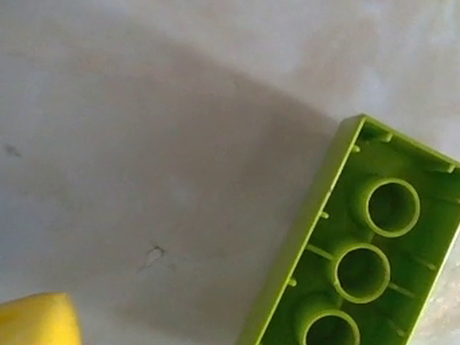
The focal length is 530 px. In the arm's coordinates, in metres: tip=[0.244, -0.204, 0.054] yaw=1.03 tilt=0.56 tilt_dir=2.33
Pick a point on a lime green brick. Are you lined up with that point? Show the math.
Lime green brick: pixel (359, 274)
Spot straight below the gripper: (275, 292)
Gap right in the picture ≈ 0.020 m
Gap up in the picture ≈ 0.003 m
Picture right, in the arm's axes = (cos(yaw), sin(yaw)) = (cos(1.03), sin(1.03)) = (0.515, 0.857)
Picture up, in the arm's axes = (-sin(yaw), cos(yaw)) = (-0.857, 0.515)
Move = gap right × picture right + gap up × picture up = 0.020 × (0.515, 0.857) + 0.003 × (-0.857, 0.515) = (0.008, 0.019) m
Target = tip + move = (0.244, -0.204) + (0.008, 0.019) = (0.252, -0.185) m
Length of the move = √(0.008² + 0.019²) = 0.021 m
Lined up (within 0.02 m)? 0.021 ≥ 0.02, so no
